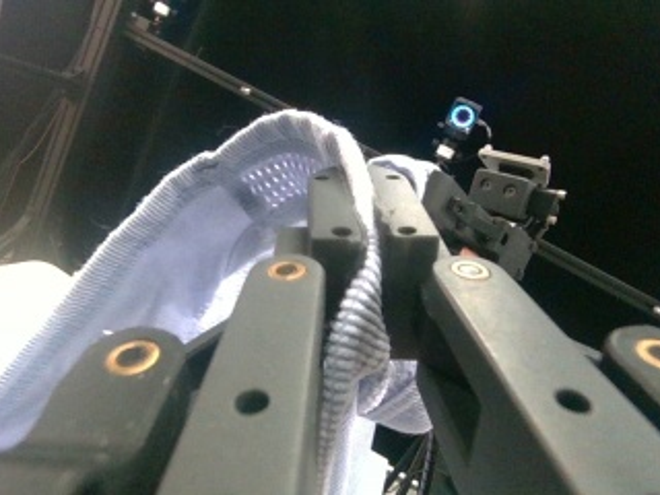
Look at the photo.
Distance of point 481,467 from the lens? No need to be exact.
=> About 64 mm.
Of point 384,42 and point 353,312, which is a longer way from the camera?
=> Point 384,42.
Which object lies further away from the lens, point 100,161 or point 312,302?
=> Point 100,161.
